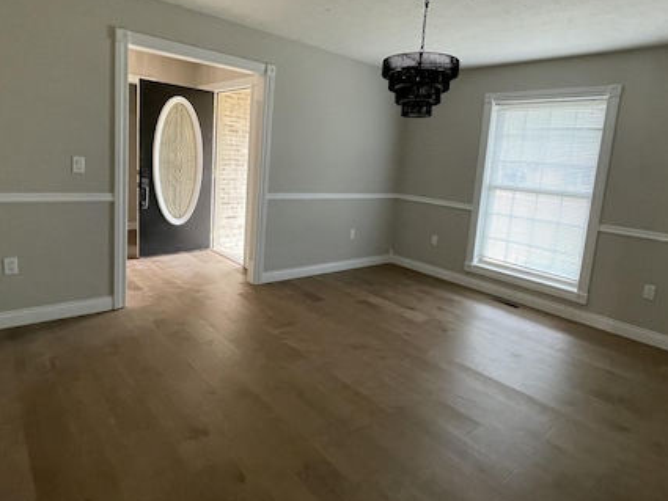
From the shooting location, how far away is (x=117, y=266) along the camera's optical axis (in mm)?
3325

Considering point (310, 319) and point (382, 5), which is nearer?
point (382, 5)

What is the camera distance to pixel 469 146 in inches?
180

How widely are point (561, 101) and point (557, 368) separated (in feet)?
8.02

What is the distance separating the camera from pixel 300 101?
4.12 metres

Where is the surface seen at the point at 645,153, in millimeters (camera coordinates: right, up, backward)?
(2534, 804, -3361)

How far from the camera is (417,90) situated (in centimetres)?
243

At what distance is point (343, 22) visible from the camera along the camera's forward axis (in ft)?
10.7

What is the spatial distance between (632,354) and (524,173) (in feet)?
6.11

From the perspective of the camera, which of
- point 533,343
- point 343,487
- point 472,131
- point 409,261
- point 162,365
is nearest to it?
point 343,487

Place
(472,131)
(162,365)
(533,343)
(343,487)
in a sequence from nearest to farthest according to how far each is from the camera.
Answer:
(343,487)
(162,365)
(533,343)
(472,131)

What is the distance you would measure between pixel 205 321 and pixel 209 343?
0.38 m

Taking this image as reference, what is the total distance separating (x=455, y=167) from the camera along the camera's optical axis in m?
4.73

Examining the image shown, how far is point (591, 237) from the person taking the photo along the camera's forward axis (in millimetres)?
3745

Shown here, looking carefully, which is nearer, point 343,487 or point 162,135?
point 343,487

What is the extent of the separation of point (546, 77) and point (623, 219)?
1.48 meters

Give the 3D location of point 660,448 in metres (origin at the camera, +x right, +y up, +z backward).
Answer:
(1.64, -0.98, -2.19)

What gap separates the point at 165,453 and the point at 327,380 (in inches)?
38.0

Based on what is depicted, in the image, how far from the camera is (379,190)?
5166mm

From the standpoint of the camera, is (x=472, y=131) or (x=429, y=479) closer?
(x=429, y=479)

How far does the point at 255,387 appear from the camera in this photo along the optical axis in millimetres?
2478

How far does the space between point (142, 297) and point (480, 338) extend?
2823 millimetres

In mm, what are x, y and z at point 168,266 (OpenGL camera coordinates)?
(-1828, -153, -4733)
